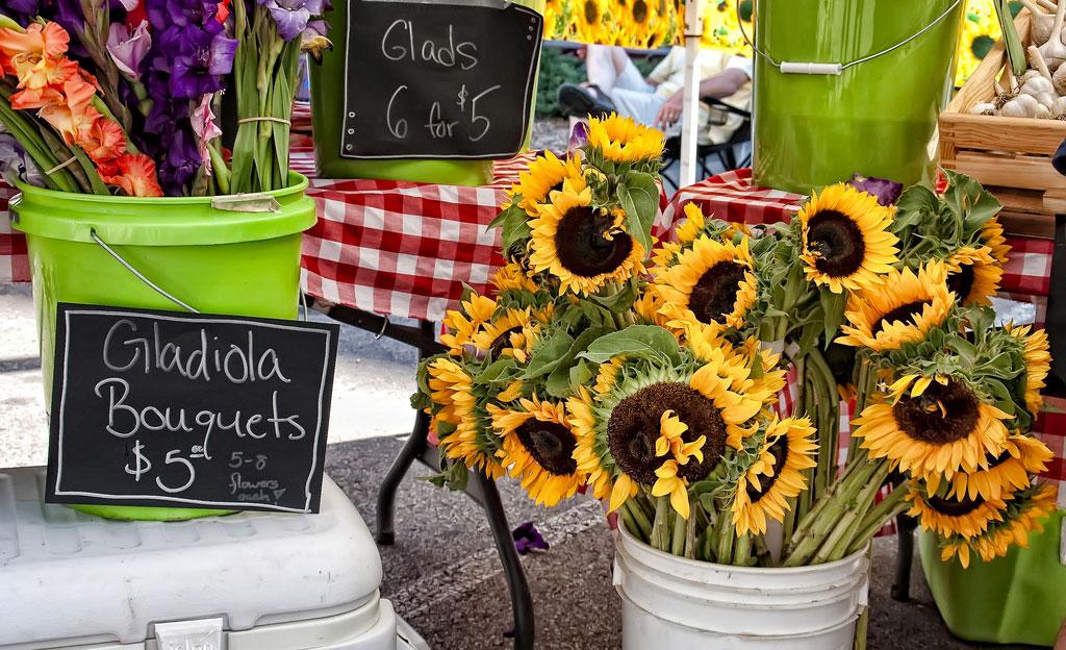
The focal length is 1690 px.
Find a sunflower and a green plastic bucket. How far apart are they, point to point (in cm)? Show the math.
Sunflower: at (653, 420), depth ~ 180.8 cm
Green plastic bucket: at (168, 260), depth ~ 180.6 cm
Offset across the image ~ 54.5 cm
Depth offset = 180.8 - 180.6 = 0.2 cm
Distance = sqrt(offset across the image**2 + depth offset**2) = sqrt(54.5**2 + 0.2**2) = 54.5 cm
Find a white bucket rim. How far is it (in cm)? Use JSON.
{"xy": [738, 569], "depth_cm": 196.3}
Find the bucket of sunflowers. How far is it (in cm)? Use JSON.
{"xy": [721, 373], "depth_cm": 184.1}
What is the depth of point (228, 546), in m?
1.821
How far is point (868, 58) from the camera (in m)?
2.310
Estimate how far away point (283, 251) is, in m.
1.887
